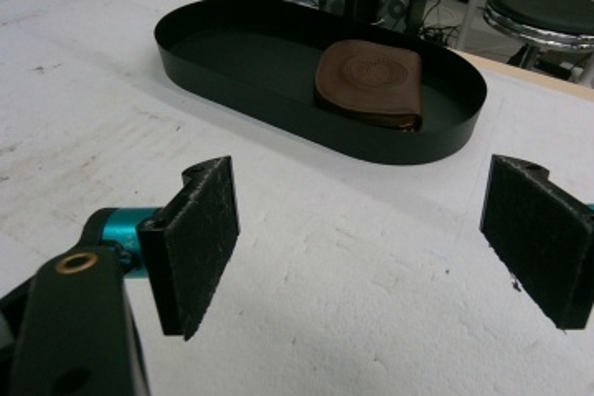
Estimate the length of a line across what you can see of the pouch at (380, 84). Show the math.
True size ~ 8.4 cm
Opposite edges: (315, 70), (422, 93)
Size in the image = sqrt((422 - 315)**2 + (93 - 70)**2) = 109 px
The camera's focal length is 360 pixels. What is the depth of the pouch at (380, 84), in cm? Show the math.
Depth = focal length * true size / size in the image = 360 * 8.4 / 109 = 27.7 cm
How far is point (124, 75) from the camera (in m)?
0.312
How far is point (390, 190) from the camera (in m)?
0.235
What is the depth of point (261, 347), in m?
0.161
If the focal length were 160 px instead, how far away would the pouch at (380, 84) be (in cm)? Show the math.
Depth = focal length * true size / size in the image = 160 * 8.4 / 109 = 12.3 cm
